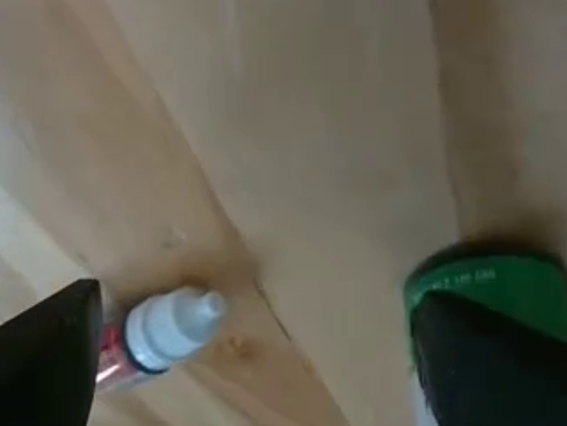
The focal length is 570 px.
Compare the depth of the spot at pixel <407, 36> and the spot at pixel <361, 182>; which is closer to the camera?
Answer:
The spot at pixel <407, 36>.
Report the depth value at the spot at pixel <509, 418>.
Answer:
Approximately 0.084 metres.
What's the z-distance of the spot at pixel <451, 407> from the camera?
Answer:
Approximately 0.098 metres.
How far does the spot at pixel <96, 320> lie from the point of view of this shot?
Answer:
Approximately 0.098 metres.
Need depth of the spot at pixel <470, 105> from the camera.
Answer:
Approximately 0.095 metres.
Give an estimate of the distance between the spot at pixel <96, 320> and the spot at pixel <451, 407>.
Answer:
Approximately 0.062 metres.
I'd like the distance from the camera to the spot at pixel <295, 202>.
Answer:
Approximately 0.114 metres.
